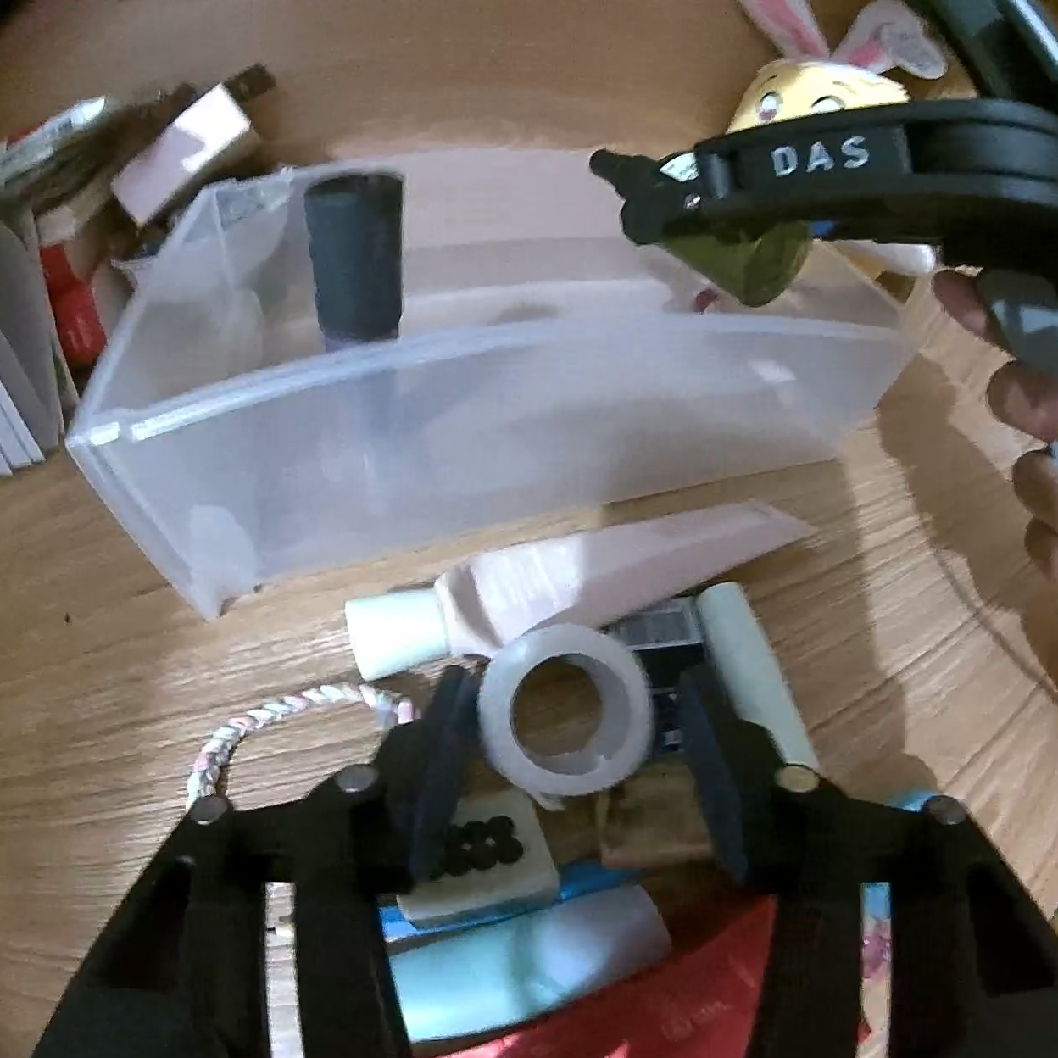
will need to grip the translucent tape roll at <619, 748>, how wide is it
Use centimeters. Reply in plain English. -> The translucent tape roll at <619, 748> is roughly 3.9 cm across.
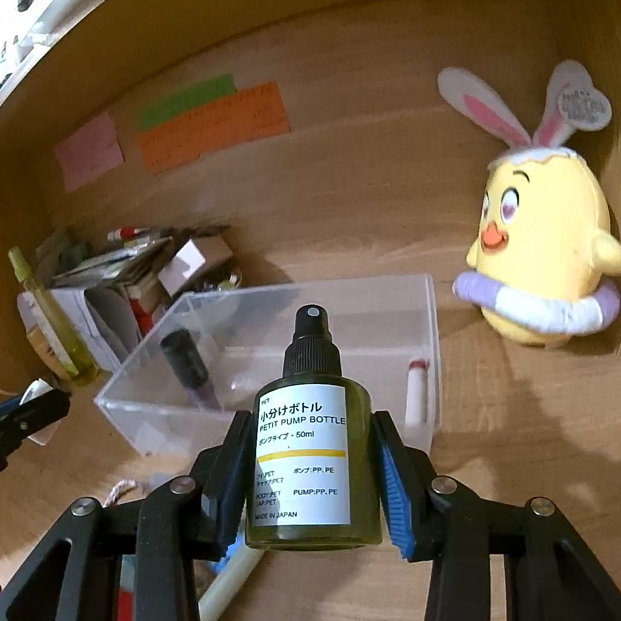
will need to grip the dark pump bottle, how wide is it
Use centimeters. Reply in plain English. -> The dark pump bottle is roughly 3.4 cm across.
